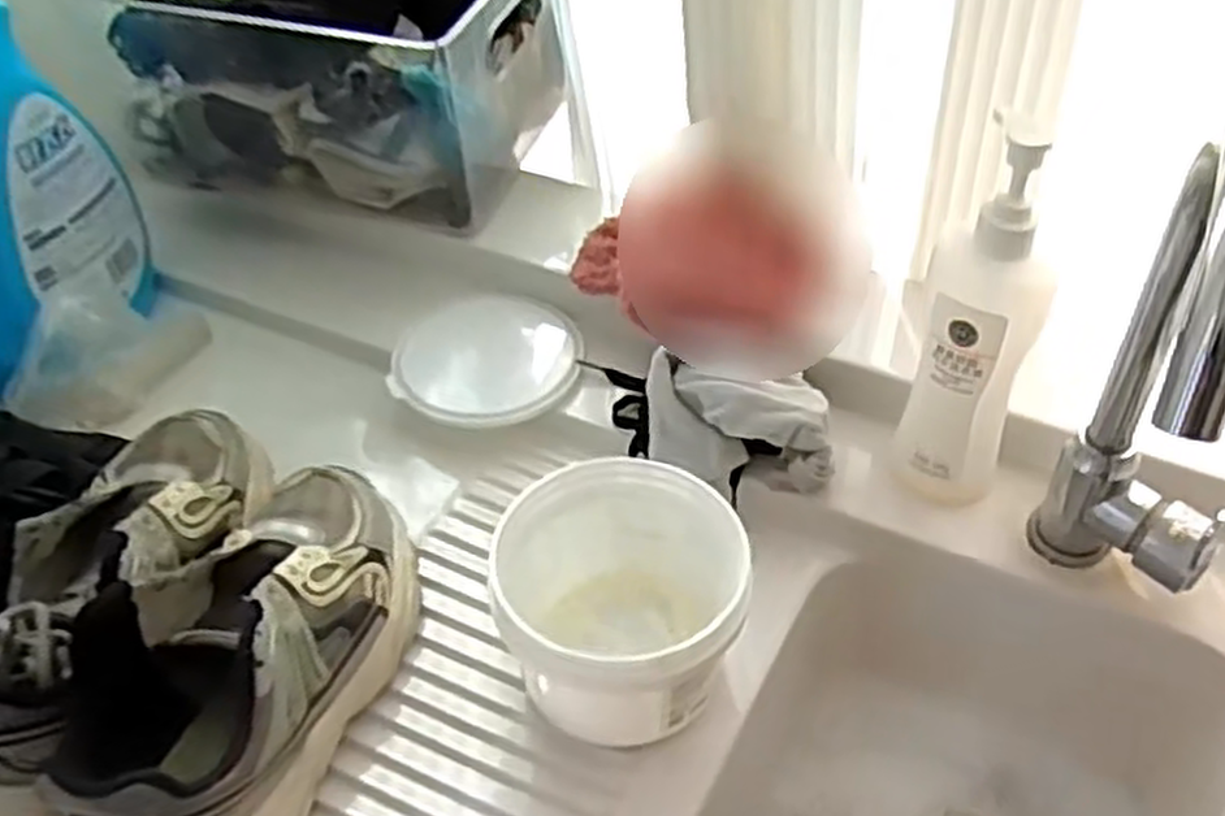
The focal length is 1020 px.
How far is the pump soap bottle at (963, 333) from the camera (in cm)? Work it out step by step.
Edges: (1043, 127), (920, 494)
True span ≈ 20.3 cm
Apparent span = √((1043 - 920)² + (494 - 127)²) = 387 px
Depth = focal length × true span / apparent span = 1020 × 20.3 / 387 = 53.5 cm
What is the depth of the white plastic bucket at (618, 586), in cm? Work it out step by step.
Edges: (618, 458), (618, 750)
True span ≈ 14.6 cm
Apparent span = 750 - 458 = 292 px
Depth = focal length × true span / apparent span = 1020 × 14.6 / 292 = 51.0 cm
